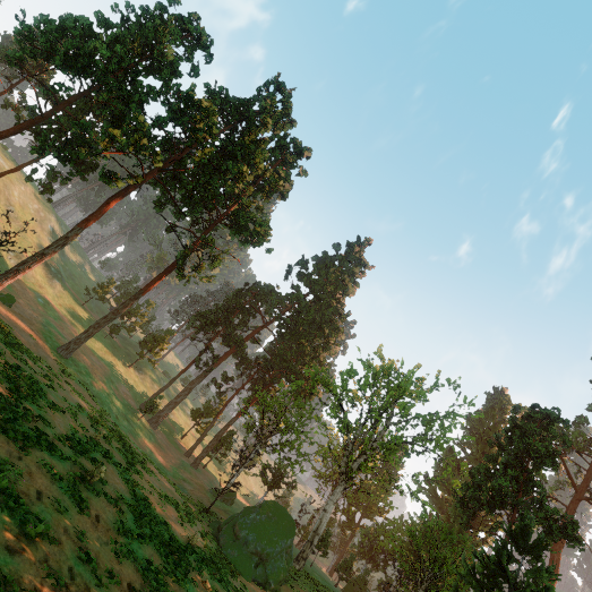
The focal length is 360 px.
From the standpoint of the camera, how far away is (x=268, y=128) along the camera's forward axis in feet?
127

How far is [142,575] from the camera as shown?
13360mm

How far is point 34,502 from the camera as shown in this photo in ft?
37.2

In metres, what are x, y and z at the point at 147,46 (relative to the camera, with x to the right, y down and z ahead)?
(-13.84, -23.36, 34.57)

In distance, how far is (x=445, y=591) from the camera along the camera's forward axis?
27.0 metres

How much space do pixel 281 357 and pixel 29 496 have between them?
122ft

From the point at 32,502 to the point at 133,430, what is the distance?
29.3 m

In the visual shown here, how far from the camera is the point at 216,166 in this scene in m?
39.5

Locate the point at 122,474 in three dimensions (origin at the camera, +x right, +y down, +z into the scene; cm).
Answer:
(-971, 1006, 2069)

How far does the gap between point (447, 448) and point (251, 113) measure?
57.4 meters

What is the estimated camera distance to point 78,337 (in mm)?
35823

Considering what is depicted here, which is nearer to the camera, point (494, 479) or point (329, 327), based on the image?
point (494, 479)

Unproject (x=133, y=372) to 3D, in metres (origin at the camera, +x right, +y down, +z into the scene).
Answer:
(-25.51, 12.08, 57.80)

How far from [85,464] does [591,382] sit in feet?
213

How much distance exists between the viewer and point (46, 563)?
9.48m

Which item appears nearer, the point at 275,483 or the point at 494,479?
the point at 494,479

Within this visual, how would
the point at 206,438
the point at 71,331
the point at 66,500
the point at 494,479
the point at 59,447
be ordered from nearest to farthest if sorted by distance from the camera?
1. the point at 66,500
2. the point at 59,447
3. the point at 494,479
4. the point at 71,331
5. the point at 206,438

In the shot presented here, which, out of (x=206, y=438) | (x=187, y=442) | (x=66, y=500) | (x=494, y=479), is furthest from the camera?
(x=206, y=438)

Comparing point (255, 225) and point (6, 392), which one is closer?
point (6, 392)

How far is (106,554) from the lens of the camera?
493 inches

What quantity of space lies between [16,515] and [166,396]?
188 ft

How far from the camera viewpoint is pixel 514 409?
1366 inches

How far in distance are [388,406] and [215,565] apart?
1780 cm
